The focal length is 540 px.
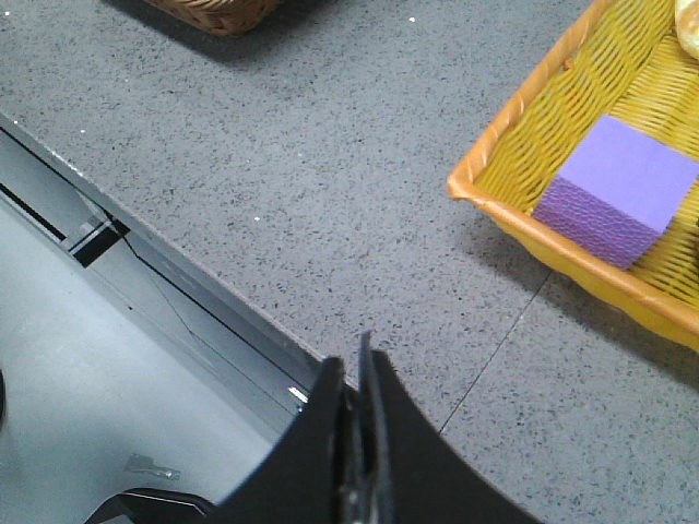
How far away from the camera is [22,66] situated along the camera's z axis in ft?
1.498

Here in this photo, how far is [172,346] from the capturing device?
49.33 inches

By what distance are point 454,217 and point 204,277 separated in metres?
0.173

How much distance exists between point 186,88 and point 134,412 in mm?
945

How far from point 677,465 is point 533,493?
7.8 centimetres

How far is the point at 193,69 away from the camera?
44.9cm

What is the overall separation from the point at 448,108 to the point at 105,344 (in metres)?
1.112

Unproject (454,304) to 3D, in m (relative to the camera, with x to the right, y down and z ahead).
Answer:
(0.067, 0.034, 0.332)

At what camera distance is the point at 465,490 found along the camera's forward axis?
66mm

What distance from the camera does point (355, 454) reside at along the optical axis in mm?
93

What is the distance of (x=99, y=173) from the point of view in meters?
0.393

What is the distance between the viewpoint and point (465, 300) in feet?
1.092

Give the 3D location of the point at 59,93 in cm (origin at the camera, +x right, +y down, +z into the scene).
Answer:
(-23.1, -12.6, 43.8)

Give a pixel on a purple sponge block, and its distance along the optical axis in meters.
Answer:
(617, 191), 0.283 meters

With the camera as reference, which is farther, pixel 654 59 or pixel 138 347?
pixel 138 347

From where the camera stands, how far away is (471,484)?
0.068m

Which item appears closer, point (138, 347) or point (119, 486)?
point (119, 486)

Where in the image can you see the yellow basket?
(524, 213)

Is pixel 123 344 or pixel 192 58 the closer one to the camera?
pixel 192 58
